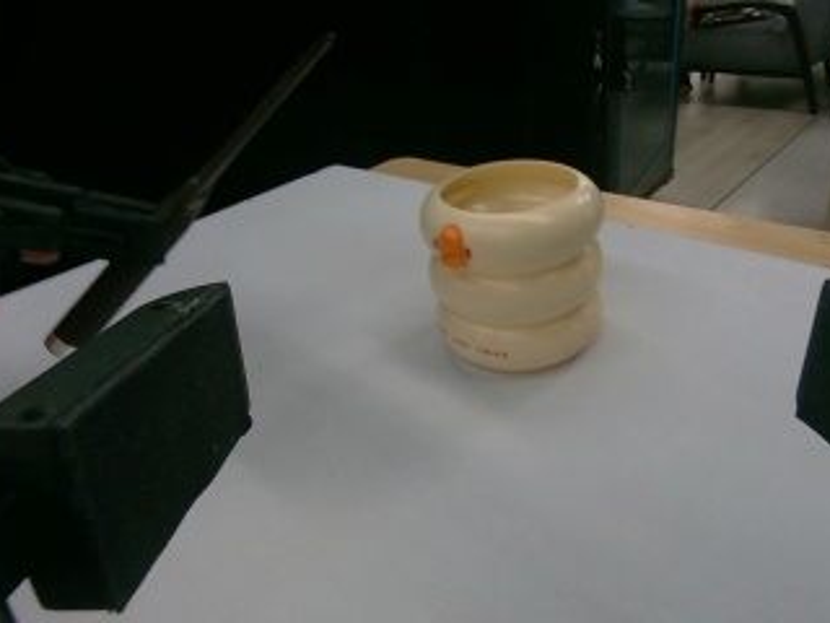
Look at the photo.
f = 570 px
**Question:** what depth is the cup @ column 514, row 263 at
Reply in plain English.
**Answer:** From the viewpoint of this photo, the cup @ column 514, row 263 is 28.8 cm away.

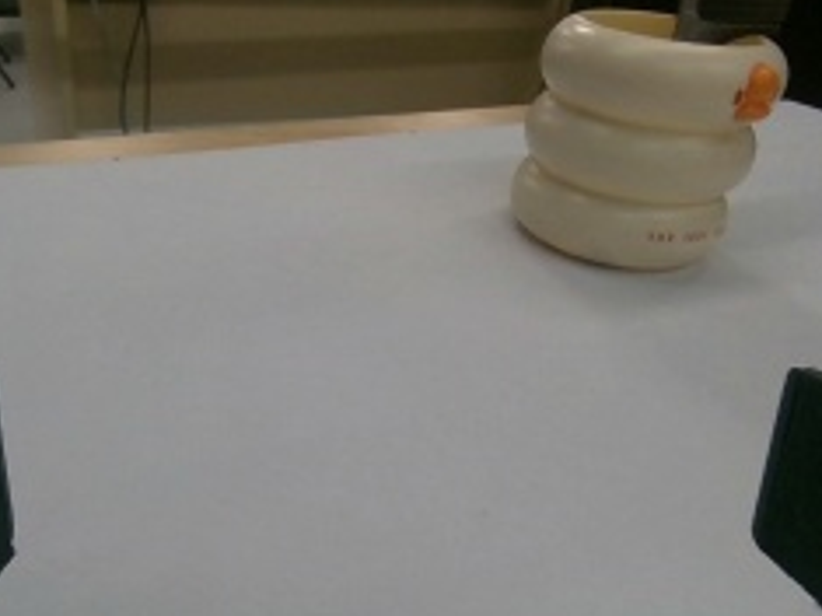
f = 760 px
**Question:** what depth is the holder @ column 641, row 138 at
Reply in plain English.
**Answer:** From the viewpoint of this photo, the holder @ column 641, row 138 is 32.0 cm away.

